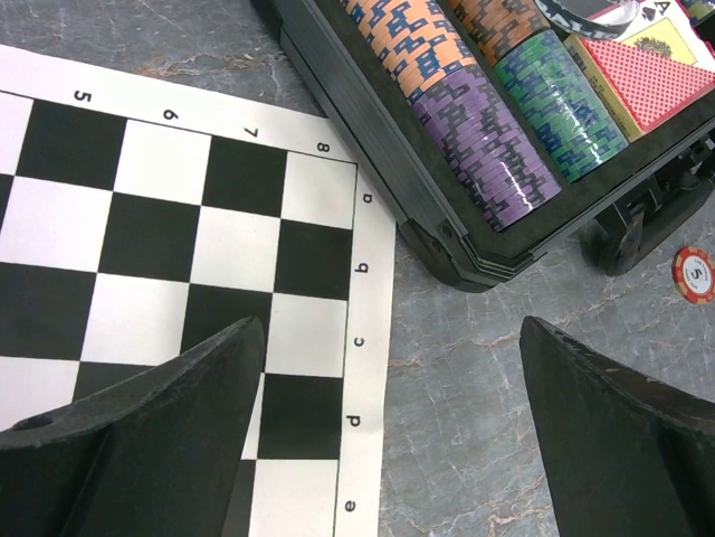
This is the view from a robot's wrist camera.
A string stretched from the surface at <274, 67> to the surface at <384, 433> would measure 20 centimetres.
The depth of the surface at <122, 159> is 23 centimetres.
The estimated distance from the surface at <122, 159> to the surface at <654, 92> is 27 centimetres.
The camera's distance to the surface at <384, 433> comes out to 23 centimetres.
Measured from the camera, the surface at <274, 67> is 26 centimetres away.
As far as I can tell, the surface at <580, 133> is 22 centimetres from the camera.
